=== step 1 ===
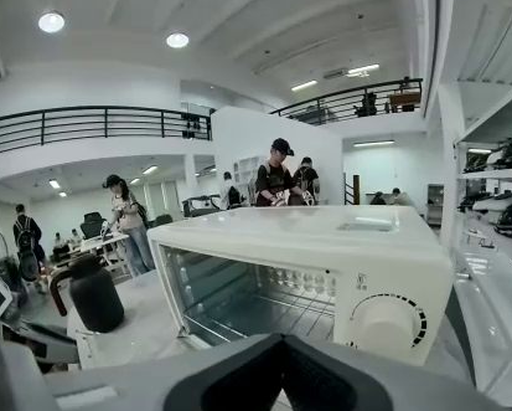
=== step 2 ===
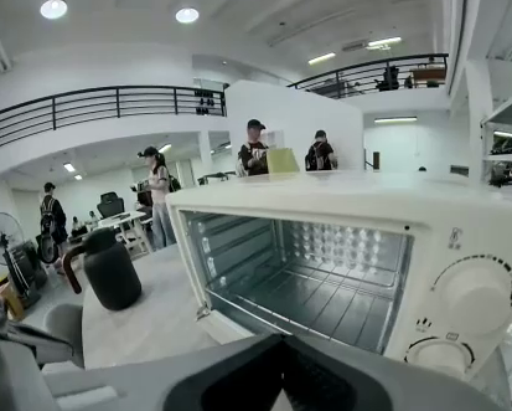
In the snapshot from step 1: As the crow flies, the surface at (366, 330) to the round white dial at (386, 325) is 13 mm.
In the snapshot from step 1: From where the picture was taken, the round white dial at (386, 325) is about 80 mm away.
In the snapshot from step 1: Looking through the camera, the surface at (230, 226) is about 234 mm away.
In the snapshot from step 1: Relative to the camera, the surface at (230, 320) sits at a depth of 388 mm.
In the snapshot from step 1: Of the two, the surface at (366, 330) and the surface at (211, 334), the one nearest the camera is the surface at (366, 330).
